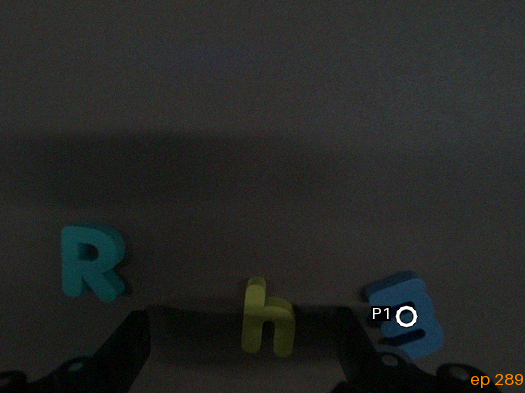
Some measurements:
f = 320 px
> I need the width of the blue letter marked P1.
approximately 2.4 cm
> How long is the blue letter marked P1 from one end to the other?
approximately 3.8 cm
